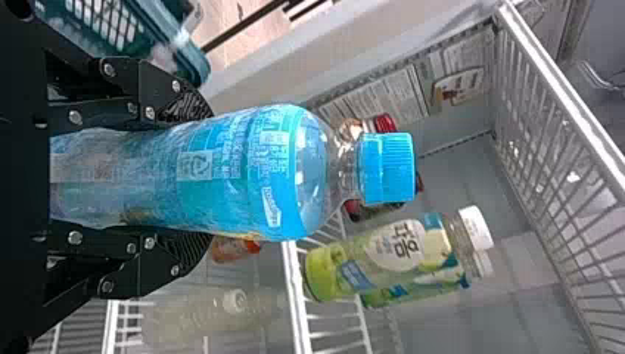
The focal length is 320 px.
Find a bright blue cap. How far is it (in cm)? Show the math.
Position in the image: (386, 170)
Endpoints: (385, 135), (388, 201)
Apparent size = √((388 - 385)² + (201 - 135)²) = 66 px
Actual size ≈ 2.9 cm
Depth = focal length · actual size / apparent size = 320 · 2.9 / 66 = 14.1 cm
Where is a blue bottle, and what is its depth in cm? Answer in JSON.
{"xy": [248, 173], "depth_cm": 12.3}
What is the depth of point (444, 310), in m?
0.55
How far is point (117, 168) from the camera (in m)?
0.15
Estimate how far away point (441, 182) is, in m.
0.62
